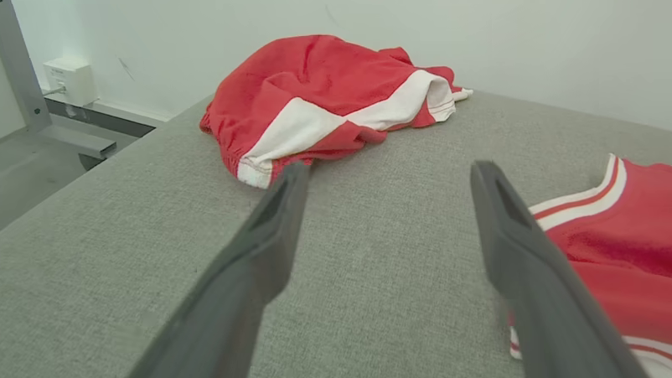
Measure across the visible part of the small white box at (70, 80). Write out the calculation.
True size ~ 10.5 cm
Edge pixels: (64, 57), (77, 106)
Apparent size = sqrt((77 - 64)**2 + (106 - 57)**2) = 51 px
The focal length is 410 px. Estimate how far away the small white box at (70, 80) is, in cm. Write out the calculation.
Depth = focal length * true size / apparent size = 410 * 10.5 / 51 = 84.4 cm
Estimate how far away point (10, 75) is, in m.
0.725
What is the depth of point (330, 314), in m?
0.222
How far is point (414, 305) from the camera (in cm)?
22.8
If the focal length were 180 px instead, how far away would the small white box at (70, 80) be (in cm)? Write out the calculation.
Depth = focal length * true size / apparent size = 180 * 10.5 / 51 = 37.1 cm
